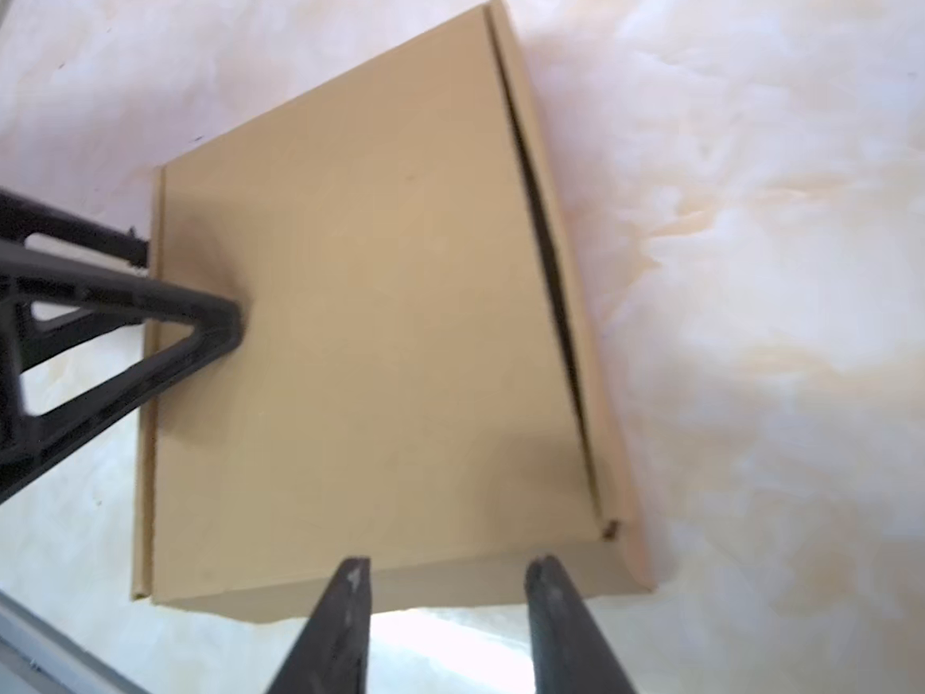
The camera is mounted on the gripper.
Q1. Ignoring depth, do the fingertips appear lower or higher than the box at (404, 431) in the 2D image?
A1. In the 2D image, the fingertips appear lower than the box at (404, 431).

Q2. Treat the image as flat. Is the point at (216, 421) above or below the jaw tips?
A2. In the image, the point at (216, 421) is above the jaw tips.

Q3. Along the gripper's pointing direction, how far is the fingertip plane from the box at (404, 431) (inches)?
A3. The gripper's remaining advance to be level with the box at (404, 431) is 2.1 inches.

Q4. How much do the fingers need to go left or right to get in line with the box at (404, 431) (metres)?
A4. To line the gripper up with the box at (404, 431), it needs to move 0.012 metres to the left.

